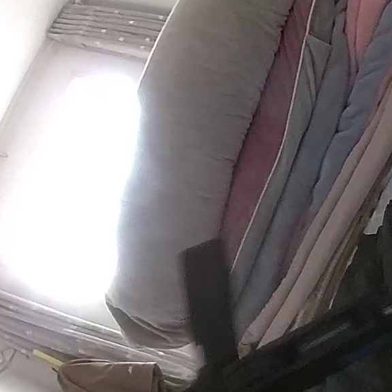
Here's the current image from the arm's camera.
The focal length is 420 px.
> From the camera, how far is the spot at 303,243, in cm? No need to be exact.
About 61 centimeters from the camera.
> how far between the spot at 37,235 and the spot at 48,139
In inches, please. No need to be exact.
Straight line: 27 inches.
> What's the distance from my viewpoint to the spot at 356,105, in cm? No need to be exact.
Estimated at 53 centimeters.
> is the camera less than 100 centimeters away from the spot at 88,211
No
